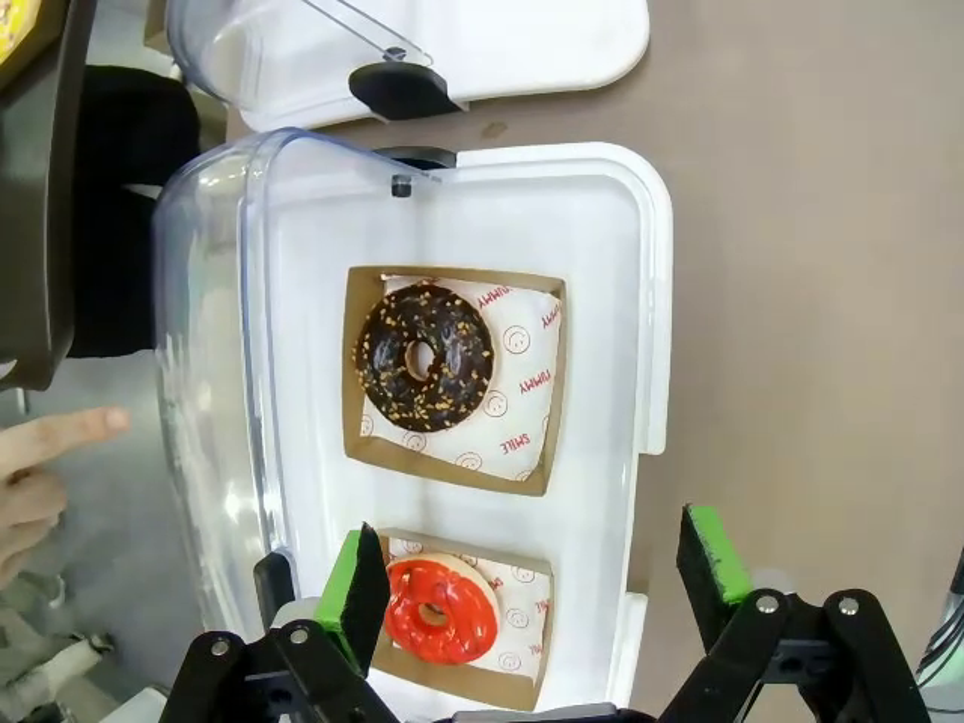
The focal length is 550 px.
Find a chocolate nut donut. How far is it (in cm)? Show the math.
Position in the image: (427, 312)
Opposite edges: (374, 307), (475, 408)
Apparent size = sqrt((475 - 374)^2 + (408 - 307)^2) = 143 px
Physical size: about 9.2 cm
Distance from the camera = focal length * physical size / apparent size = 550 * 9.2 / 143 = 35.4 cm
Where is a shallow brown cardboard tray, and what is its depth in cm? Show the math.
Position in the image: (366, 279)
Opposite edges: (444, 480), (460, 269)
Apparent size = sqrt((460 - 444)^2 + (480 - 269)^2) = 212 px
Physical size: about 13.5 cm
Distance from the camera = focal length * physical size / apparent size = 550 * 13.5 / 212 = 35.0 cm
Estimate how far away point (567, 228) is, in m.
0.320
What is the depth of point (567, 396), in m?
0.337
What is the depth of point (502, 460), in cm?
35.6
